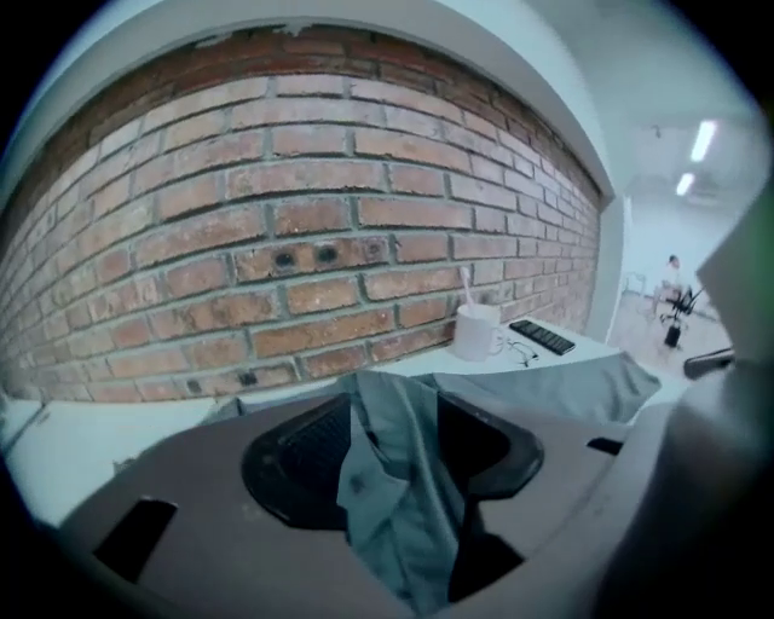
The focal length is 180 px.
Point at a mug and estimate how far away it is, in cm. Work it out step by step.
Pixel: (477, 329)
Edges: (455, 332), (500, 332)
Apparent size = 500 - 455 = 45 px
Real size: about 8.4 cm
Depth = focal length * real size / apparent size = 180 * 8.4 / 45 = 33.6 cm
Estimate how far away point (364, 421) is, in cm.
19.9
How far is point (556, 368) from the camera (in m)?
0.26
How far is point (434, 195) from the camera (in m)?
0.29
